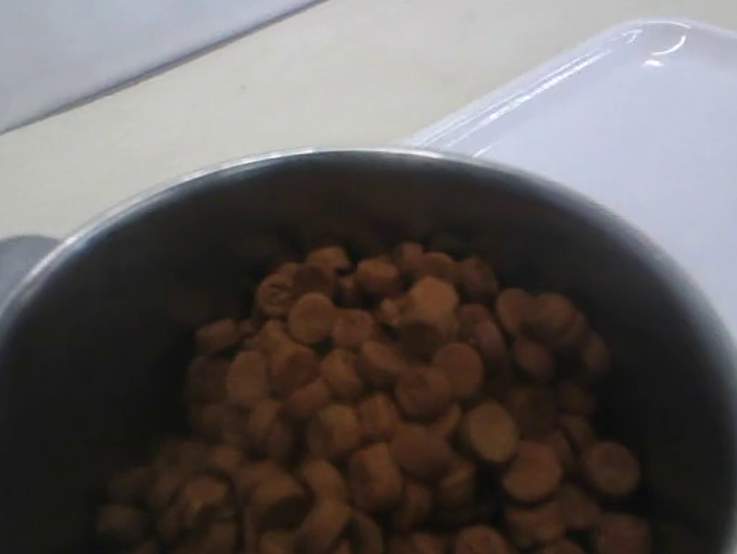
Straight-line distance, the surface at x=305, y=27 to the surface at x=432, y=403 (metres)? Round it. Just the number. 0.31
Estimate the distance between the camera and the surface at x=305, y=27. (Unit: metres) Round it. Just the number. 0.36
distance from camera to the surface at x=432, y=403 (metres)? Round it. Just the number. 0.08
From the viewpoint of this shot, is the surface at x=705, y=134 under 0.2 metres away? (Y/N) N
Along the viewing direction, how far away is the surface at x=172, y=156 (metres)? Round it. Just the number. 0.28
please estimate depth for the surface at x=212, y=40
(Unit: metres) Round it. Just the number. 0.34
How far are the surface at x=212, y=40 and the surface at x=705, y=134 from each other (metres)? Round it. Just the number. 0.23
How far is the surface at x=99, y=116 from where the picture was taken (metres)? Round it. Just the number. 0.30
